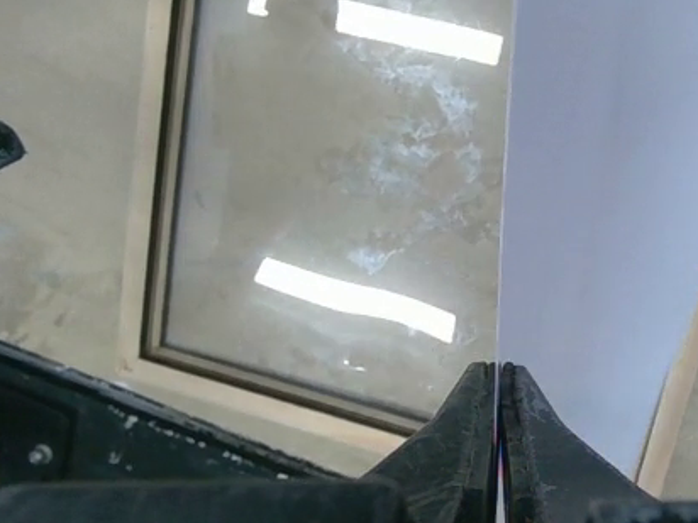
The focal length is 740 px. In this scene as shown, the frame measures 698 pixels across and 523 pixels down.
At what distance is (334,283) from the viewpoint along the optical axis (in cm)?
44.9

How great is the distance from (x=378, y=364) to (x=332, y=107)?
15.3 cm

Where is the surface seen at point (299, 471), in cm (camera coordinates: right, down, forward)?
(-2.9, 13.5, 49.2)

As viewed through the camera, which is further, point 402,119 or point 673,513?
point 402,119

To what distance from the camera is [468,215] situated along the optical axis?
0.41 m

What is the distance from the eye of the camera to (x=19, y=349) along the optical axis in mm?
551

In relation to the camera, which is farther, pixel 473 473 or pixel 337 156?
pixel 337 156

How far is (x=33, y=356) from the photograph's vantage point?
21.65 inches

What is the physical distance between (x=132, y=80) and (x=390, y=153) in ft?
0.54

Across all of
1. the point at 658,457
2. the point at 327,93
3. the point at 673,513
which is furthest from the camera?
the point at 327,93

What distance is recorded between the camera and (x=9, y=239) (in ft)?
1.74

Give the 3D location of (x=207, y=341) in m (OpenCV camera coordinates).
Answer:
(-0.085, 0.050, 0.490)

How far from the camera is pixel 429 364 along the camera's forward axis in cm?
43.7

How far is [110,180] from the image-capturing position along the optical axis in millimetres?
491

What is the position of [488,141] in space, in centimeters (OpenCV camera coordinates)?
(7.7, -6.6, 39.6)

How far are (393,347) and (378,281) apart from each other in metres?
0.04

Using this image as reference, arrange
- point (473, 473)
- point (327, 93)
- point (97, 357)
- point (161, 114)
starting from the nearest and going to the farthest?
point (473, 473) → point (327, 93) → point (161, 114) → point (97, 357)

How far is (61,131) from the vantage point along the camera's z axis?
0.50 m

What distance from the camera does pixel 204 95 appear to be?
17.90 inches

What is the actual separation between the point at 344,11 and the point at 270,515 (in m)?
0.41

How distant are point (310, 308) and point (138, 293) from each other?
0.358 feet

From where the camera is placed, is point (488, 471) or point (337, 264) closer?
point (488, 471)

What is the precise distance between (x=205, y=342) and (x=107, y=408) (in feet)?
0.30
